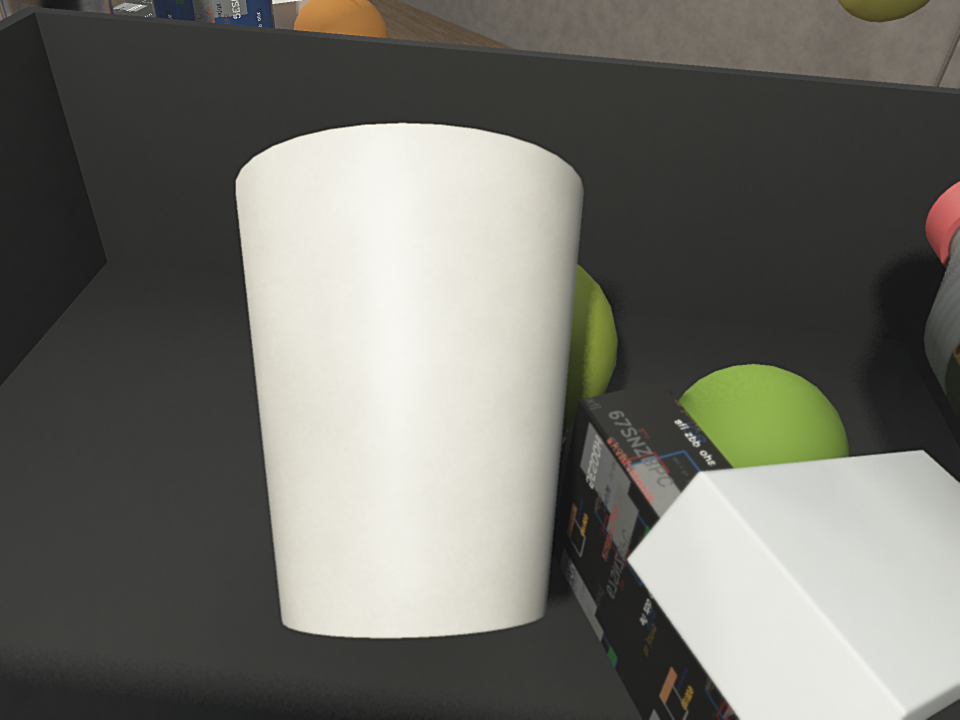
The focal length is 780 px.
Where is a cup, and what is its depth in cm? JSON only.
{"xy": [410, 372], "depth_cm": 16.2}
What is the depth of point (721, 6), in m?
2.721
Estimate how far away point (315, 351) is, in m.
0.166
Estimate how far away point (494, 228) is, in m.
0.168
